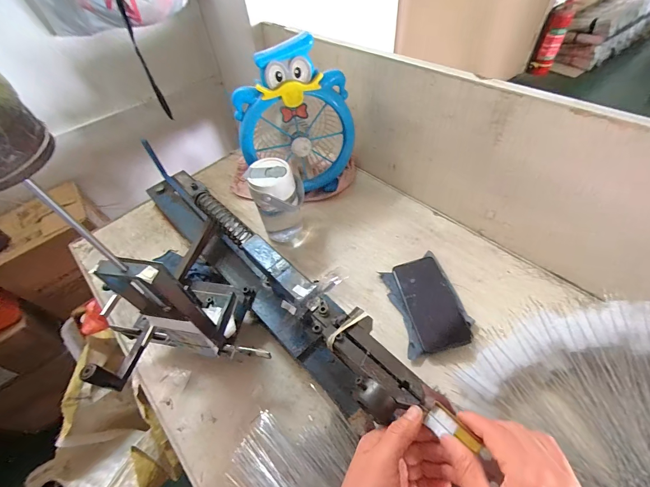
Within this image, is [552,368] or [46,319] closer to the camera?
[552,368]

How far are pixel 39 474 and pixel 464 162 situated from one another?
155.0 cm

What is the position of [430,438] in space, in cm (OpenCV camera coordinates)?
(9.8, 18.0, 28.8)

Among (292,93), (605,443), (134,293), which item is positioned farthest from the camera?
(292,93)

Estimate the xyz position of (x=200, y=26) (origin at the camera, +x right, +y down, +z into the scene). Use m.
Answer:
(-0.359, -0.625, 0.897)

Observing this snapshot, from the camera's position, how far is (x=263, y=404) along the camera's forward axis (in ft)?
1.509

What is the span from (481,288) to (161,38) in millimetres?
994

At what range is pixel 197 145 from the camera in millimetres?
1114

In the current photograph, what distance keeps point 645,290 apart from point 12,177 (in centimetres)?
68.5

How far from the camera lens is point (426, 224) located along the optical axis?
634mm

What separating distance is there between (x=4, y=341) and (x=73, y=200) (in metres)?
0.434

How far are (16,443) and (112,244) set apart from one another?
898mm

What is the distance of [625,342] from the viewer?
40.3 cm

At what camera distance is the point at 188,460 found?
42.0cm

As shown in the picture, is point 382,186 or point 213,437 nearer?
point 213,437

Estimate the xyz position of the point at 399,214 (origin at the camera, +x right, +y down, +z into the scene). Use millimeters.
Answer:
(158, -63, 664)

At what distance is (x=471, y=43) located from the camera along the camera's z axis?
192.1 cm

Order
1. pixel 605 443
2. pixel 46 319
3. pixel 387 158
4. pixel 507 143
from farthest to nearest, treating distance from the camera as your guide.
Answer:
pixel 46 319 → pixel 387 158 → pixel 507 143 → pixel 605 443

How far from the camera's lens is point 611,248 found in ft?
1.483

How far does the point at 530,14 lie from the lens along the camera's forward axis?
205.4 cm

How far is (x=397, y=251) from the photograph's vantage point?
60.6 centimetres

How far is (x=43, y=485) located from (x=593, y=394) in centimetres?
152.5

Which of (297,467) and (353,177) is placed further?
(353,177)
